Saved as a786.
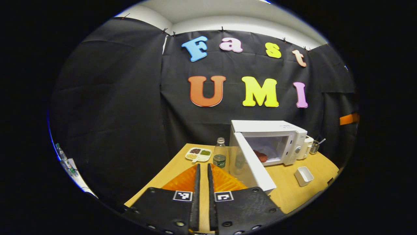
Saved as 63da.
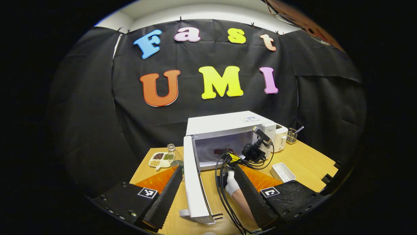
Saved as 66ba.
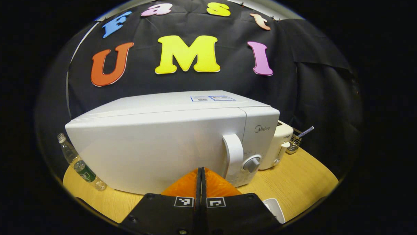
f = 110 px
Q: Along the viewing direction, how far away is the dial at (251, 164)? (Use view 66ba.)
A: Around 6.5 inches.
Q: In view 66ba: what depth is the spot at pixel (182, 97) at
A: That's 9.0 inches.
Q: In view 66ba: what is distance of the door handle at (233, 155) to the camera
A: It's 4.8 inches away.
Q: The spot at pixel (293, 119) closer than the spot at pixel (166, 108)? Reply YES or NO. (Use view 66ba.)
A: NO
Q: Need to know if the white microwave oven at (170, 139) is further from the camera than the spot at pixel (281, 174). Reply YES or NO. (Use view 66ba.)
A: NO
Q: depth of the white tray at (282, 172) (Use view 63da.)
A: Its depth is about 13.9 inches.
